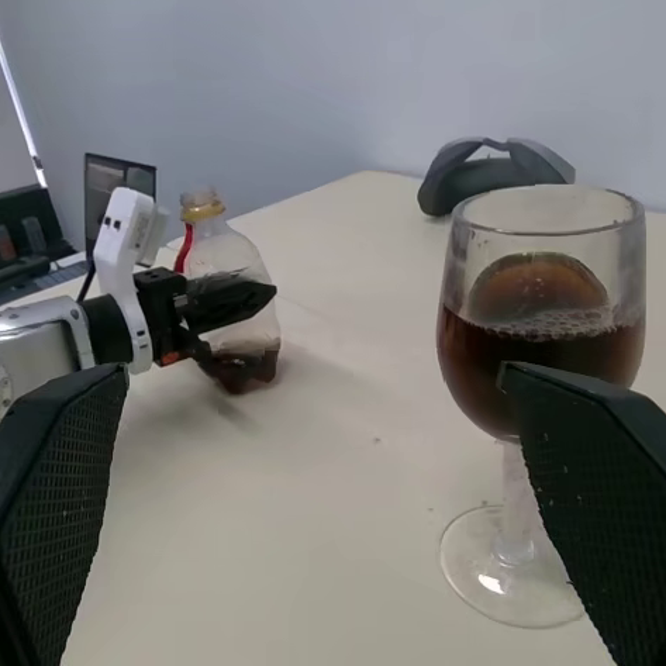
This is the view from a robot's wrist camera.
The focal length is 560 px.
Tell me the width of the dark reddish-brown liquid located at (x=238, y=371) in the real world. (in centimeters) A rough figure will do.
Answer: I'd say 3 cm.
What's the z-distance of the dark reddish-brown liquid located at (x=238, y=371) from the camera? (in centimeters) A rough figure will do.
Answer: Depth: 42 cm.
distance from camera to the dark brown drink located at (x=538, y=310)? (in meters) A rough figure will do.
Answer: About 0.19 m.
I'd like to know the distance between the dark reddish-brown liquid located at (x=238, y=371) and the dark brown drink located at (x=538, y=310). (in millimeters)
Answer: approx 267 mm
